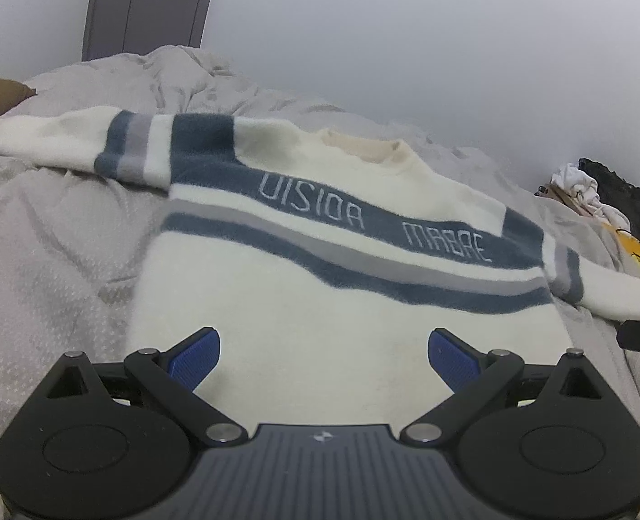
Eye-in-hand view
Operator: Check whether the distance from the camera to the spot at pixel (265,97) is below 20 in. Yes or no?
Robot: no
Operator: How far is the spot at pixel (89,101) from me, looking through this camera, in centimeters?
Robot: 51.3 cm
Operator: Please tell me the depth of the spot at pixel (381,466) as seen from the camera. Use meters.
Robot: 0.052 m
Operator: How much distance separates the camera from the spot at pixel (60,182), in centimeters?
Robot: 32.2 cm
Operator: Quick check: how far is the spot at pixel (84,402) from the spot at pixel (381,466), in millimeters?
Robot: 66 mm
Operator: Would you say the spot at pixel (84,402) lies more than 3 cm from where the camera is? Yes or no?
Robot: yes
